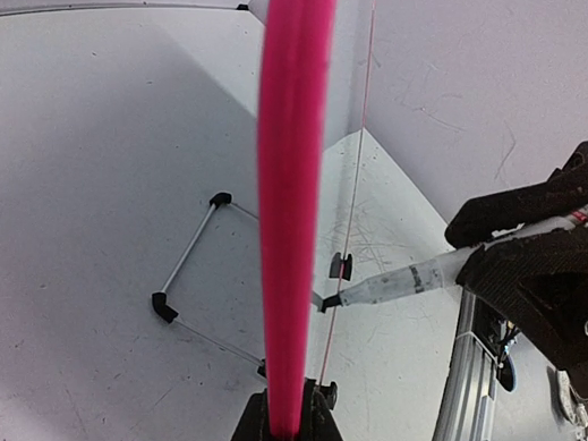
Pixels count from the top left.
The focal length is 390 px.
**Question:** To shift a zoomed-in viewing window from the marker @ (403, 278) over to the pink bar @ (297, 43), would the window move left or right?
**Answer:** left

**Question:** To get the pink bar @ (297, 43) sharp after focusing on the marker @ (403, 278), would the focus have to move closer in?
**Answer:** yes

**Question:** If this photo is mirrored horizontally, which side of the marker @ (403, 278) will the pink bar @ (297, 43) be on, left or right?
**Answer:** right

